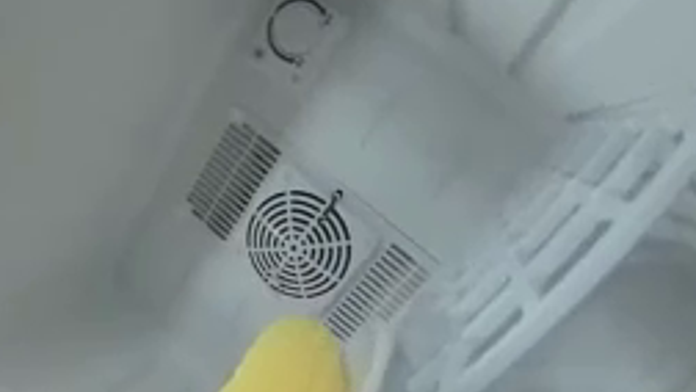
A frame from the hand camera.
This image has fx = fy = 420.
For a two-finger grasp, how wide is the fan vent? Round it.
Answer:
8 cm
